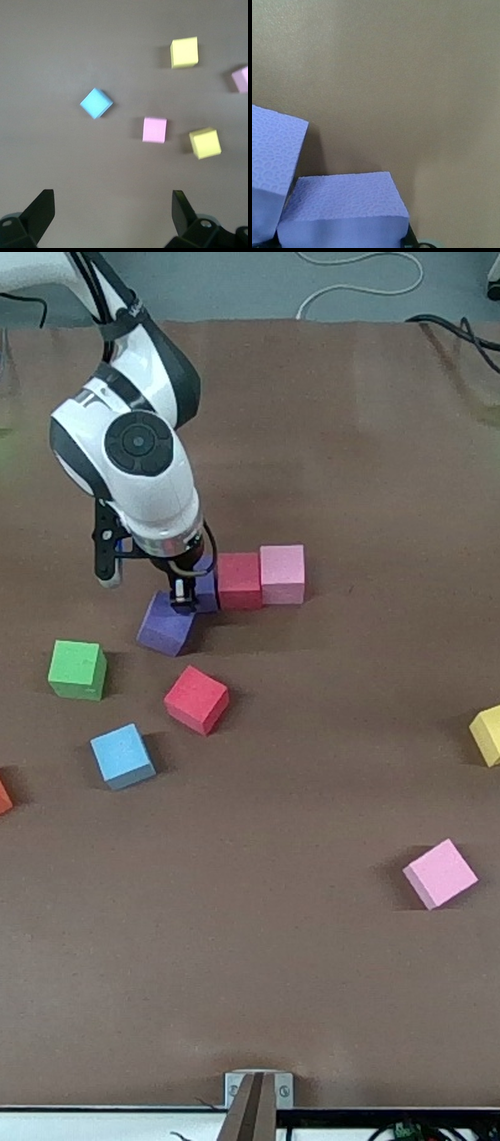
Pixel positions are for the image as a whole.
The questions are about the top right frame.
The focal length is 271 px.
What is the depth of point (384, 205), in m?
0.13
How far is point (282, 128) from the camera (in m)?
0.14
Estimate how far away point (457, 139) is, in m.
0.18
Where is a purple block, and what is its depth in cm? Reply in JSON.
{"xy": [344, 236], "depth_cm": 11.8}
